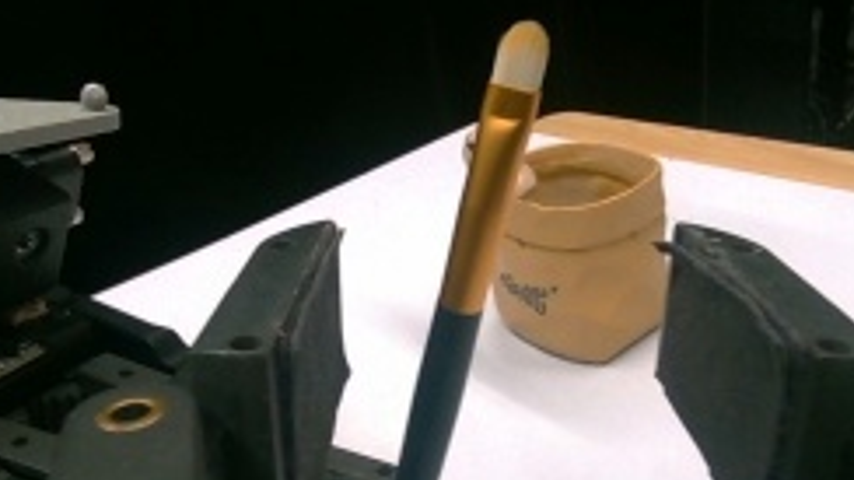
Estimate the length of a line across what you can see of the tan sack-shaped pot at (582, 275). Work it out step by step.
Actual size ≈ 10.0 cm
Edges: (569, 355), (604, 144)
Apparent size = sqrt((604 - 569)^2 + (355 - 144)^2) = 214 px
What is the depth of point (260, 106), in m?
1.176
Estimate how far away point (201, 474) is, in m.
0.065
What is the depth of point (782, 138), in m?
1.551
